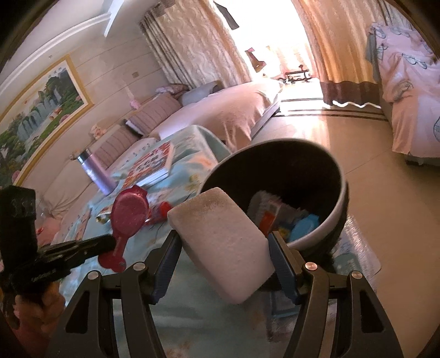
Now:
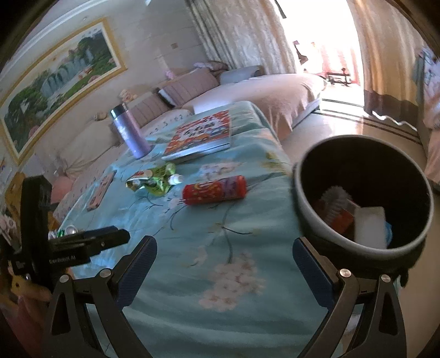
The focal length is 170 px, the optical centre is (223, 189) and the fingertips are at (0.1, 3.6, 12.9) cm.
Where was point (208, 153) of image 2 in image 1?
[153, 184]
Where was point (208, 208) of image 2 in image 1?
[148, 229]
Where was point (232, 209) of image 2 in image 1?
[161, 228]
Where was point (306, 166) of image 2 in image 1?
[209, 184]
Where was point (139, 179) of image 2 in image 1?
[104, 213]
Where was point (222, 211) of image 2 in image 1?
[155, 230]
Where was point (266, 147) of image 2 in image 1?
[192, 171]
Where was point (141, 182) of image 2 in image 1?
[107, 216]
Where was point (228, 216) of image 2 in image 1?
[158, 234]
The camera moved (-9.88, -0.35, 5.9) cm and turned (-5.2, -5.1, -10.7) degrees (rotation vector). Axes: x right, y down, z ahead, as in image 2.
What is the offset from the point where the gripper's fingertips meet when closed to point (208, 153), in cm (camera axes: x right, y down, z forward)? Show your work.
In image 1: (153, 184)
Lens distortion: too large to triangulate
Estimated depth ≈ 34.0 cm
Right of the camera = (x − centre x) × depth / focal length = (208 − 223) × 34.0 / 170 = -3.0 cm
Down from the camera = (y − centre y) × depth / focal length = (153 − 189) × 34.0 / 170 = -7.2 cm
From the fingertips = (right, down, depth) − fingertips = (-3.0, -7.2, 34.0) − (0.1, 3.6, 12.9) = (-3.1, -10.8, 21.1) cm
Between the fingers? no
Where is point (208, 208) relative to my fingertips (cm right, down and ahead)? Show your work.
In image 1: (148, 229)
Lens distortion: too large to triangulate
Estimated depth ≈ 23.4 cm
Right of the camera = (x − centre x) × depth / focal length = (208 − 223) × 23.4 / 170 = -2.1 cm
Down from the camera = (y − centre y) × depth / focal length = (208 − 189) × 23.4 / 170 = 2.6 cm
From the fingertips = (right, down, depth) − fingertips = (-2.1, 2.6, 23.4) − (0.1, 3.6, 12.9) = (-2.2, -1.0, 10.5) cm
Between the fingers? no
